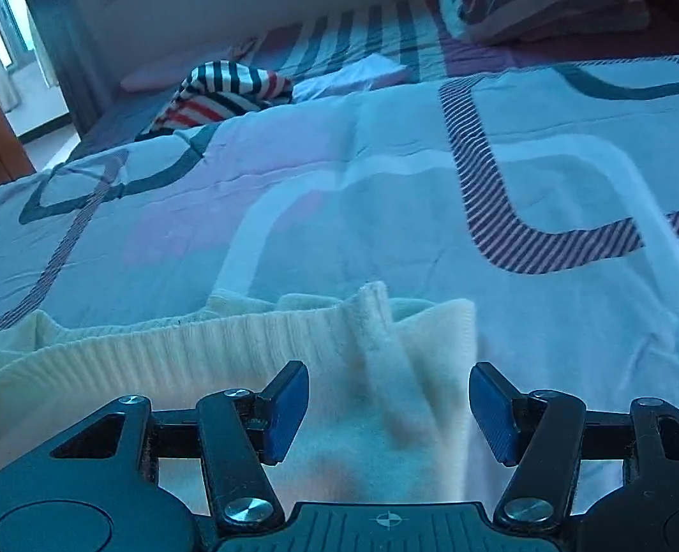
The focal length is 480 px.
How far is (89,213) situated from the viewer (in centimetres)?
39.5

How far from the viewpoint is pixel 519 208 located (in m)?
0.252

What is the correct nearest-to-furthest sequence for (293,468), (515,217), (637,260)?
(293,468) < (637,260) < (515,217)

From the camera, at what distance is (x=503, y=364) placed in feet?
0.628

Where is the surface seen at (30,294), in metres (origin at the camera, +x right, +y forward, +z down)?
(-0.256, 0.334, 0.018)

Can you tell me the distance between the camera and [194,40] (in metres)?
1.777

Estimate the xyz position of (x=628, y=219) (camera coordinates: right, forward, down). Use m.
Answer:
(0.153, 0.220, -0.030)

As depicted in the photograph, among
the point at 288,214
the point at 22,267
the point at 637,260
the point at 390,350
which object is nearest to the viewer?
the point at 390,350

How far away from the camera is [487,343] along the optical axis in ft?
0.658

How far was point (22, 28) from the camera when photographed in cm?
318.2

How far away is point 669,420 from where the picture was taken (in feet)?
0.233

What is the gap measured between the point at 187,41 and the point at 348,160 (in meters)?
1.838

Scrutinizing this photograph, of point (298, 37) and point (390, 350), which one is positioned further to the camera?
point (298, 37)

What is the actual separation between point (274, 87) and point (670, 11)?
3.675ft

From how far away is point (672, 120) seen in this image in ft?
0.875

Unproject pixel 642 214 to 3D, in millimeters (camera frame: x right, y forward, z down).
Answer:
(163, 220, -32)

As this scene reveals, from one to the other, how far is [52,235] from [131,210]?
10.0cm

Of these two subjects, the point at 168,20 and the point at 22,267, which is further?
the point at 168,20

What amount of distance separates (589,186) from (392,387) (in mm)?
173

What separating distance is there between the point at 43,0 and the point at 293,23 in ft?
3.774

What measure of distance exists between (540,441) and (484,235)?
0.607ft

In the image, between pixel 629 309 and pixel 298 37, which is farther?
pixel 298 37

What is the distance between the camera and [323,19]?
5.443ft
